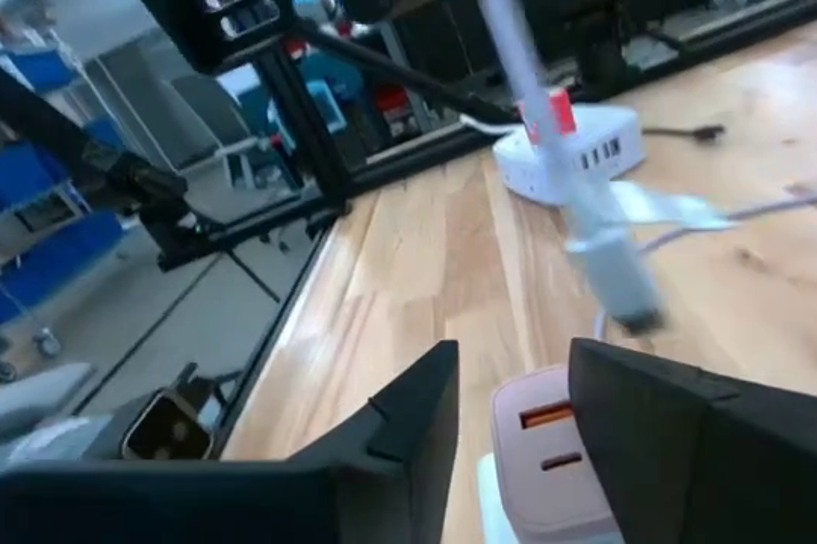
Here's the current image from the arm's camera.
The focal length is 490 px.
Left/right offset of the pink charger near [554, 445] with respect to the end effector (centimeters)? right by 0.8
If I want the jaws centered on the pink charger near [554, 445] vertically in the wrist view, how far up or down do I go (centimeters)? down by 1.2
